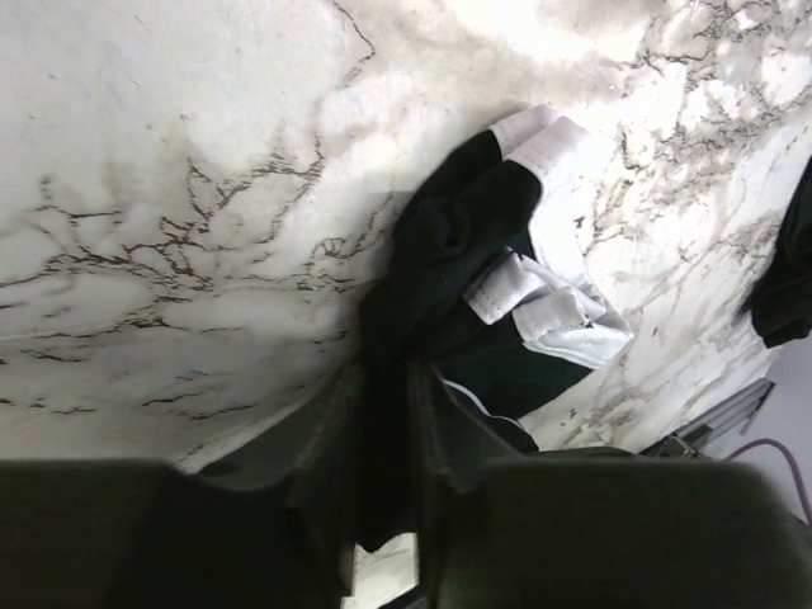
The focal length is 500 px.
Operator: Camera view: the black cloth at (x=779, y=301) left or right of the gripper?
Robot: Right
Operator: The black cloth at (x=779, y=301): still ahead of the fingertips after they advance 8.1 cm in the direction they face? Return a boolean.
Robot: True
